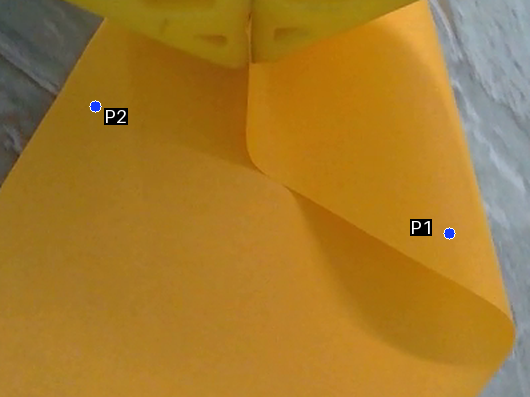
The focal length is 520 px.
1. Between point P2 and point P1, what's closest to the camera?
Point P2 is closest.
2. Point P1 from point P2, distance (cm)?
roughly 7.4 cm
